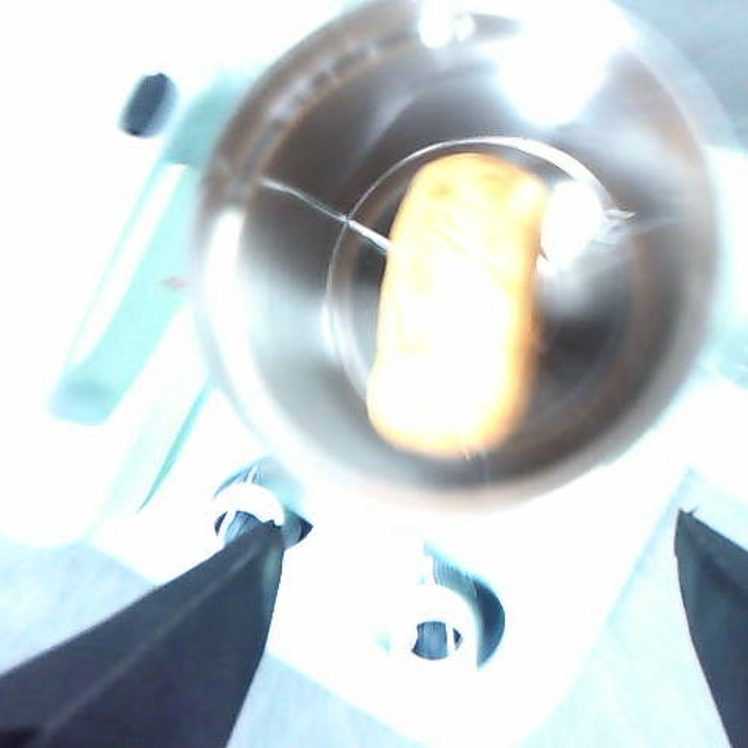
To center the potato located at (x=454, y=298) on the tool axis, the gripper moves 0.8 cm to the left and 1.9 cm up.
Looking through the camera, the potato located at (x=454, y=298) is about 20.1 cm away.
